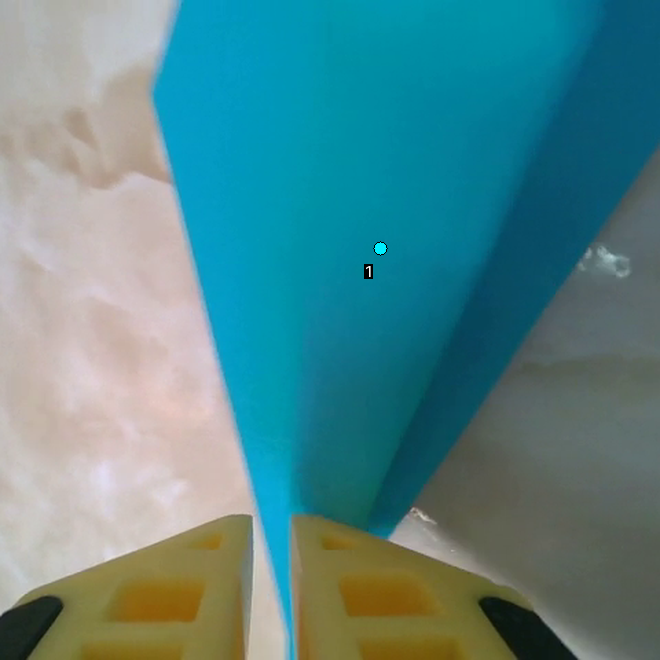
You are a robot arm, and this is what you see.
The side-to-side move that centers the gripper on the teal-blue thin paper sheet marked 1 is 2 cm right.
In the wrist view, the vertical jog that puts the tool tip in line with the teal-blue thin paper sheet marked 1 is 4 cm up.
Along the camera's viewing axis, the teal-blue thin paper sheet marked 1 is 10 cm out.
